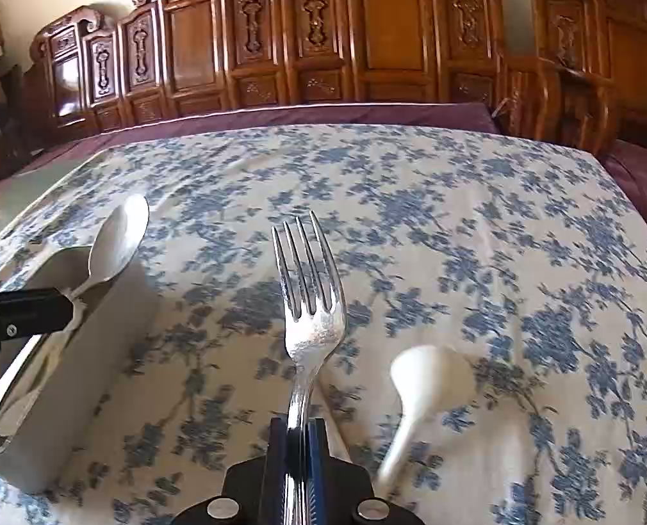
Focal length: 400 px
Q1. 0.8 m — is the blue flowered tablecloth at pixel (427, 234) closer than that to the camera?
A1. yes

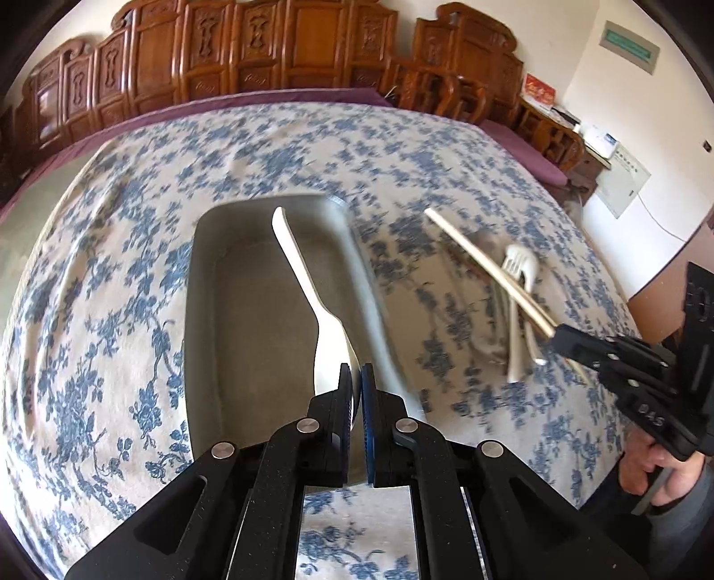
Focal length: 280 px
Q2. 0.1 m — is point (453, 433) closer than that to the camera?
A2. no

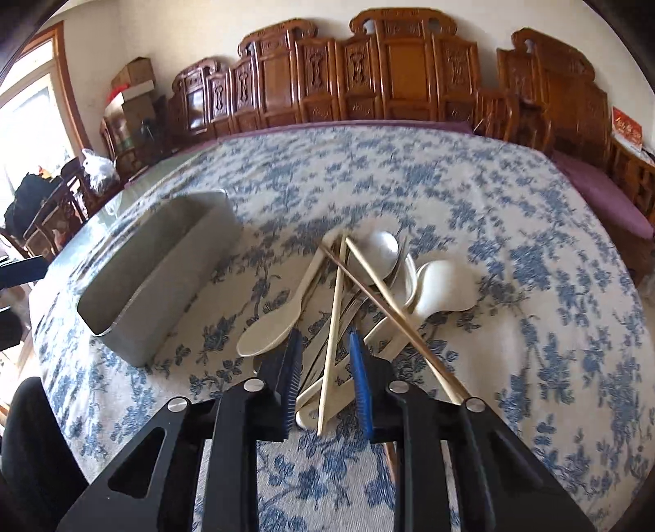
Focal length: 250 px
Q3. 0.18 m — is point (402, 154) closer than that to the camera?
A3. no

